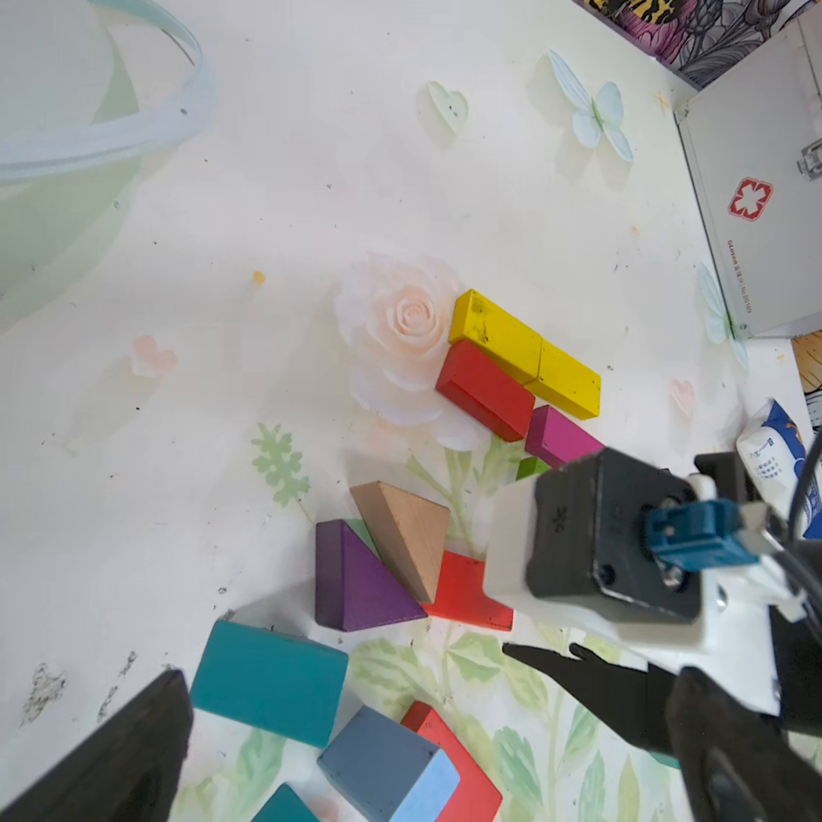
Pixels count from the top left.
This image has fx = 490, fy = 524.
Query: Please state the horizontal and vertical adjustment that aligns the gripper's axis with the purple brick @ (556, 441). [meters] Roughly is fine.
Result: Right by 0.08 m / down by 0.06 m.
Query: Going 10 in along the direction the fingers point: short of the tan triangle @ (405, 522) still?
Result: No.
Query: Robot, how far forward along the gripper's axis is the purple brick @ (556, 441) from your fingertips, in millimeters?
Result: Approximately 209 mm.
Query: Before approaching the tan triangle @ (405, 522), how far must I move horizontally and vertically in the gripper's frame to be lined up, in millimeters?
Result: Left by 14 mm / down by 48 mm.
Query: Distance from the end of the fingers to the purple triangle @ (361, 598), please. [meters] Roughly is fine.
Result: Approximately 0.11 m.
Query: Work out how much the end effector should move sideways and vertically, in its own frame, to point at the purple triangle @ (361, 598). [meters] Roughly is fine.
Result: Left by 0.03 m / down by 0.06 m.
